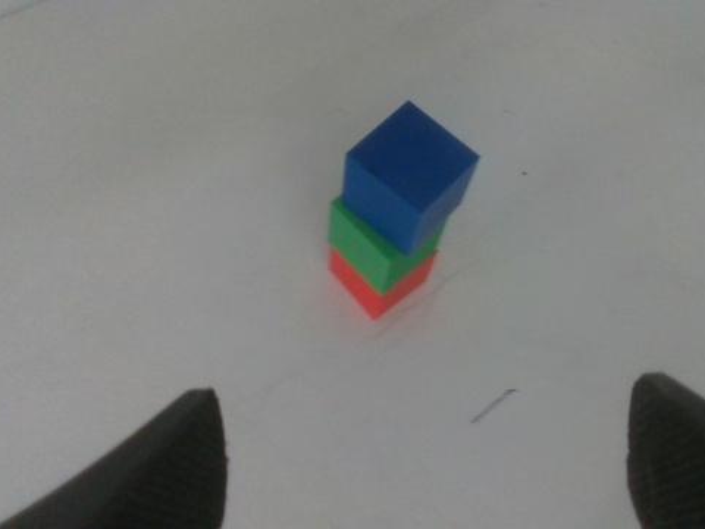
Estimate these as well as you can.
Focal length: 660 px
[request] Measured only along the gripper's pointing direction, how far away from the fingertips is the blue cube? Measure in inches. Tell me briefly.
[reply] Something like 9.5in.
